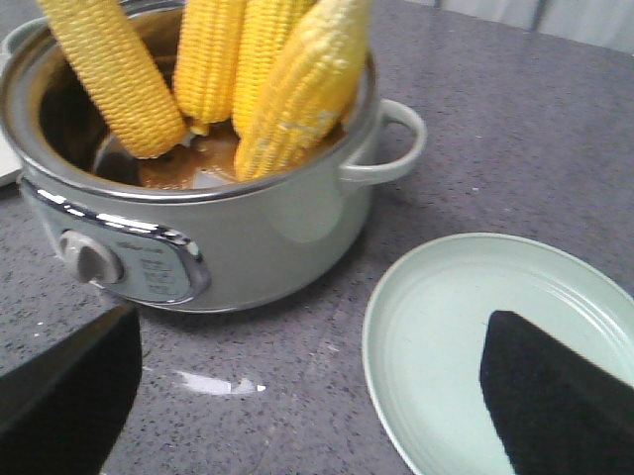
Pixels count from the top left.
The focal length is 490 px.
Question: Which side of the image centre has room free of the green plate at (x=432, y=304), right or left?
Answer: Left

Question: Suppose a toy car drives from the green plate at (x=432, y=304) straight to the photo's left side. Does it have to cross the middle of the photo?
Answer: Yes

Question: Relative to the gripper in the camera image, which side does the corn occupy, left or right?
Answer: Left

